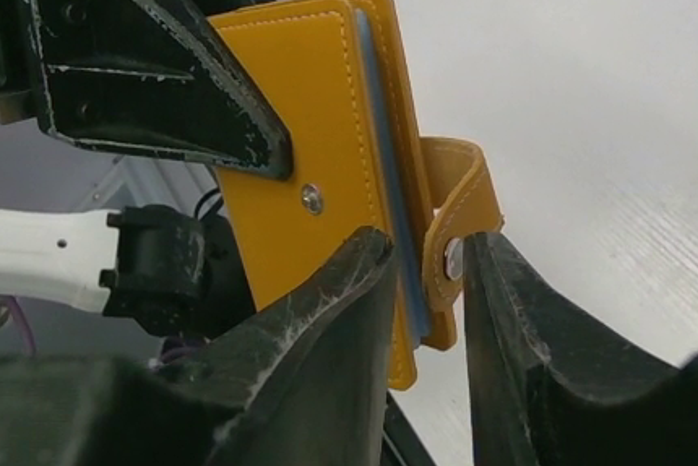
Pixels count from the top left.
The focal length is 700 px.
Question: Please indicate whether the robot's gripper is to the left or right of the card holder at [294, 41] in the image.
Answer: Right.

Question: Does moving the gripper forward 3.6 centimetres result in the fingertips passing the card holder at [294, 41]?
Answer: No.

